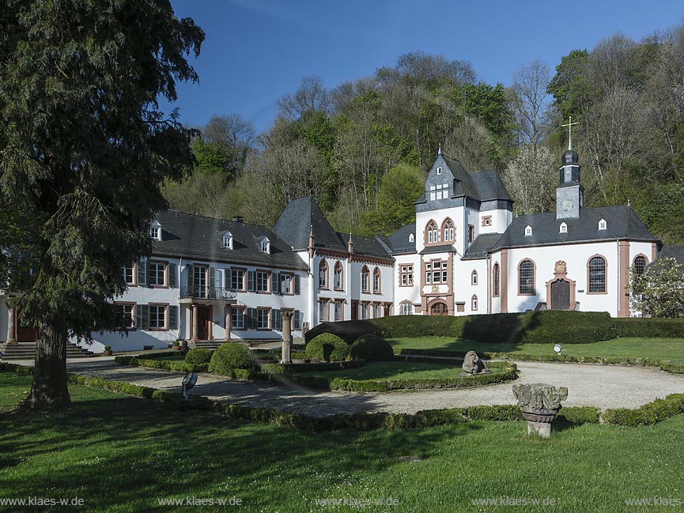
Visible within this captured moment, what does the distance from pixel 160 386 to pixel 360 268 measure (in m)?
34.0

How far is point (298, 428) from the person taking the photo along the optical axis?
10.3 meters

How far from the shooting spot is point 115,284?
1229cm

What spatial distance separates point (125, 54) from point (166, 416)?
23.8ft

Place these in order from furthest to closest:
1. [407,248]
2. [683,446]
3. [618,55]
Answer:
1. [618,55]
2. [407,248]
3. [683,446]

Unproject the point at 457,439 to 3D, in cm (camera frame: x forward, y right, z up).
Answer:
(934, 188, -296)

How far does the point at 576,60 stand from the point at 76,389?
7086cm

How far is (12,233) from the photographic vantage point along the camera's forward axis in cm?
911

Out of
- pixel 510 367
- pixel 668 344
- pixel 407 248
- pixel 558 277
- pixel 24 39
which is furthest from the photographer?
pixel 407 248

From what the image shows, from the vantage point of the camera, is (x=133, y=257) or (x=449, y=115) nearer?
(x=133, y=257)

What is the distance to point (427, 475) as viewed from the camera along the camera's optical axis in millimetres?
7235

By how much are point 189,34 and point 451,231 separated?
40395 millimetres

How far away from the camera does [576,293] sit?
4309cm

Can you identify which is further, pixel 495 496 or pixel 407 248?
pixel 407 248

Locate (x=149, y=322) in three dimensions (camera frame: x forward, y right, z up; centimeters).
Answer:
(3488, -1146, -396)

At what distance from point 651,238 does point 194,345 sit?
32.6 metres

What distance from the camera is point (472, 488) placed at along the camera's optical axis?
6705 mm

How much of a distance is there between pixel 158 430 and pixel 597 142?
56.5 meters

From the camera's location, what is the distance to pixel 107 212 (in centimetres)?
1172

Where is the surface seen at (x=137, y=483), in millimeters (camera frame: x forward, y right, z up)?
(7151, -2495, -2768)

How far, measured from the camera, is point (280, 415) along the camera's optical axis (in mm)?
10773

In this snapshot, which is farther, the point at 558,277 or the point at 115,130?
the point at 558,277

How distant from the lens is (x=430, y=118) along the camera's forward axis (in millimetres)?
69911
